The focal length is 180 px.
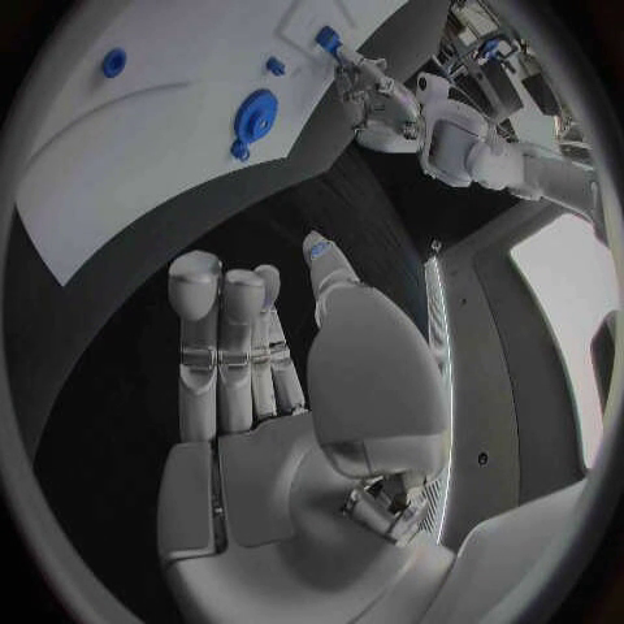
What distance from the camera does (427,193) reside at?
1986mm

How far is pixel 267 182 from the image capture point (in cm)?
35.5

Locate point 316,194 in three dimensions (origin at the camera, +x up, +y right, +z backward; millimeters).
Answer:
(654, 69, -1126)

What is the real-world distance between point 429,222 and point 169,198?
3069mm

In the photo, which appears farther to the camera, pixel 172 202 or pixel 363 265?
pixel 363 265

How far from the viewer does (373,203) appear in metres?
1.76

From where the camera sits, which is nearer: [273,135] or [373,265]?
[273,135]

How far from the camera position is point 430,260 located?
2425 mm

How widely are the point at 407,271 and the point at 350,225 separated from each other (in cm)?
106.2

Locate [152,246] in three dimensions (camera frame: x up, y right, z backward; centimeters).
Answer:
(7.2, -21.4, -18.3)

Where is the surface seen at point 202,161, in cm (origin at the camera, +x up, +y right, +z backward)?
(13.9, -12.1, -15.4)

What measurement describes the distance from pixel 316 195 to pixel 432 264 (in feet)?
7.56

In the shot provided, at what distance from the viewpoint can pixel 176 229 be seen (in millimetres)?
210

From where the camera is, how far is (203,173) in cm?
17.1

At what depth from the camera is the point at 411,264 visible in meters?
2.06

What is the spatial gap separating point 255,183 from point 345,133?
361 millimetres

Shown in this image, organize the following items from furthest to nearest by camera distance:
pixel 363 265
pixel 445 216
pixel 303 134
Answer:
pixel 445 216, pixel 363 265, pixel 303 134

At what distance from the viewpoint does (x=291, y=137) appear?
265 millimetres

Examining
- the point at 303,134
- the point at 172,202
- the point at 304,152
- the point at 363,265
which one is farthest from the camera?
the point at 363,265

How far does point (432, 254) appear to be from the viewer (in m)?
2.42

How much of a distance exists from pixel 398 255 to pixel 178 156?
82.44 inches

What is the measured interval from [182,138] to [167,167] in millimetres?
28

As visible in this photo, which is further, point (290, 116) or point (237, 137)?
point (290, 116)
